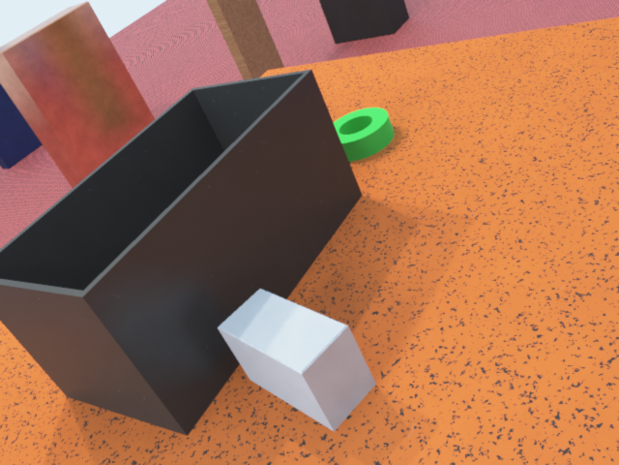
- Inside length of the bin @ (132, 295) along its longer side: 224 millimeters
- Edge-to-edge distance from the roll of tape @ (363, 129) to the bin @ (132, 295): 50 millimeters
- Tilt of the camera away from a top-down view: 59°
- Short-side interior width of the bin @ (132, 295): 115 millimeters
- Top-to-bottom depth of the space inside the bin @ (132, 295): 106 millimeters
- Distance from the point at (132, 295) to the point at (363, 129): 320 millimeters
